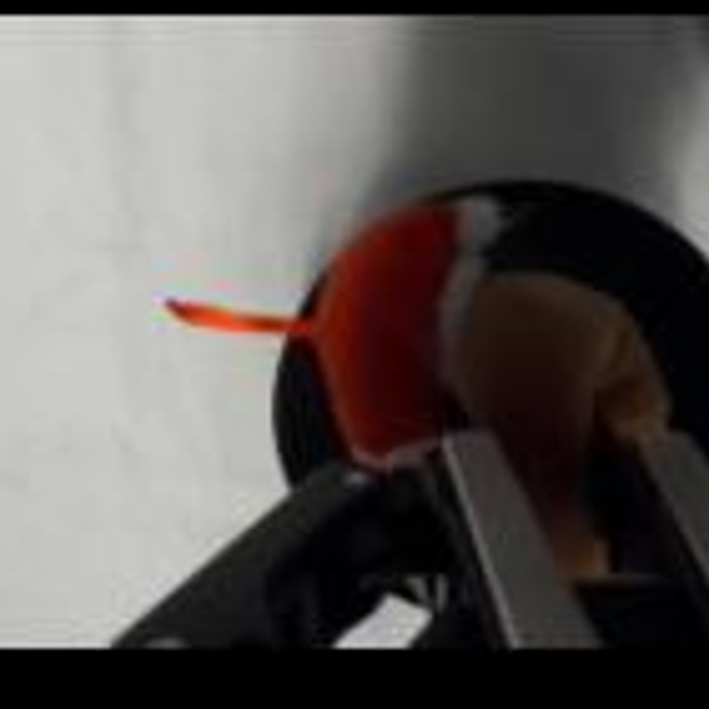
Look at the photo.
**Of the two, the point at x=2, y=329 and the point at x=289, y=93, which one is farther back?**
The point at x=2, y=329, by depth.

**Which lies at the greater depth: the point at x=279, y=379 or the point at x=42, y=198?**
The point at x=42, y=198, it's more distant.

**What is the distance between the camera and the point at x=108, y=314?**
Roughly 11.4 inches.

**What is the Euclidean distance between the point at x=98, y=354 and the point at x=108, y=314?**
My estimate is 0.8 inches.

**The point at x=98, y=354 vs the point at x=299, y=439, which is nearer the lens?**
The point at x=299, y=439 is nearer.

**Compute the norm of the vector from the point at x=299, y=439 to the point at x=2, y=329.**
Estimated: 6.3 inches.

